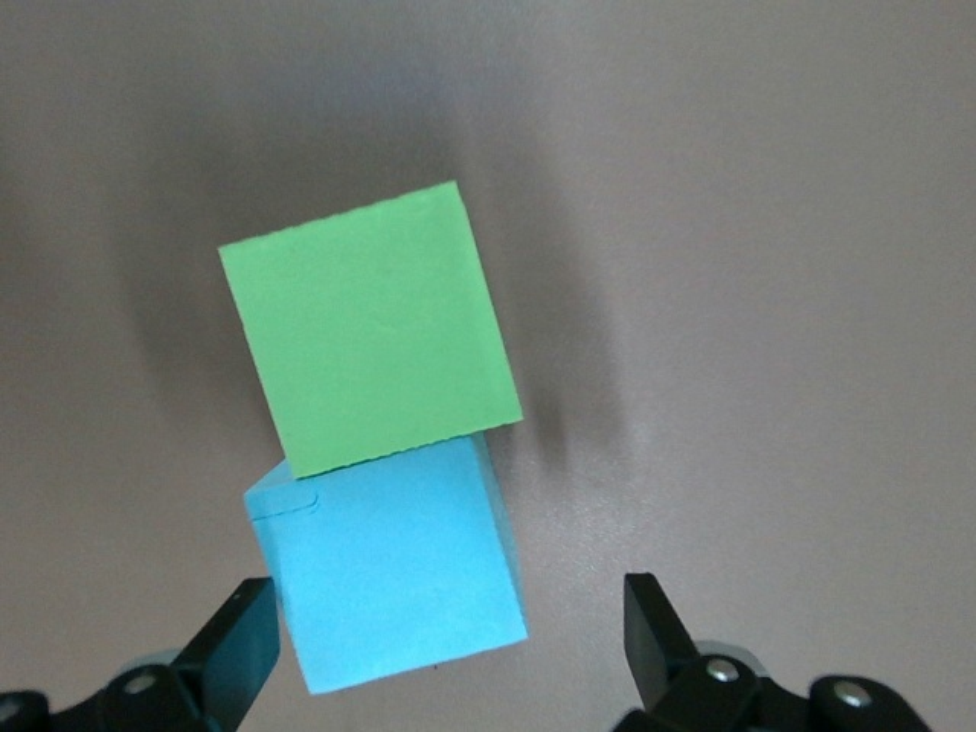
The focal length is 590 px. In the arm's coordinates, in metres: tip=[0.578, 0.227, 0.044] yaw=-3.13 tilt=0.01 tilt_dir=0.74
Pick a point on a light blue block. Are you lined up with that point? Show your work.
Light blue block: at (394, 572)
Spot straight below the gripper: (452, 583)
Gap right in the image ≈ -0.013 m
Gap up in the image ≈ 0.011 m
Image right, in the arm's axes = (cos(yaw), sin(yaw)) = (cos(-3.13), sin(-3.13)) = (-1.000, -0.012)
Image up, in the arm's axes = (-sin(yaw), cos(yaw)) = (0.012, -1.000)
Move = gap right × image right + gap up × image up = -0.013 × (-1.000, -0.012) + 0.011 × (0.012, -1.000) = (0.013, -0.011) m
Target = tip + move = (0.578, 0.227) + (0.013, -0.011) = (0.591, 0.216) m
Distance to move = √(0.013² + (-0.011)²) = 0.017 m
Lined up (within 0.02 m)? 0.017 < 0.02, so yes
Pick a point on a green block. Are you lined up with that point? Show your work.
Green block: at (365, 327)
Spot straight below the gripper: (452, 583)
Gap right in the image ≈ -0.018 m
Gap up in the image ≈ 0.072 m
Image right, in the arm's axes = (cos(yaw), sin(yaw)) = (cos(-3.13), sin(-3.13)) = (-1.000, -0.012)
Image up, in the arm's axes = (-sin(yaw), cos(yaw)) = (0.012, -1.000)
Move = gap right × image right + gap up × image up = -0.018 × (-1.000, -0.012) + 0.072 × (0.012, -1.000) = (0.019, -0.072) m
Target = tip + move = (0.578, 0.227) + (0.019, -0.072) = (0.597, 0.155) m
Distance to move = √(0.019² + (-0.072)²) = 0.074 m
Lined up (within 0.02 m)? 0.074 ≥ 0.02, so no
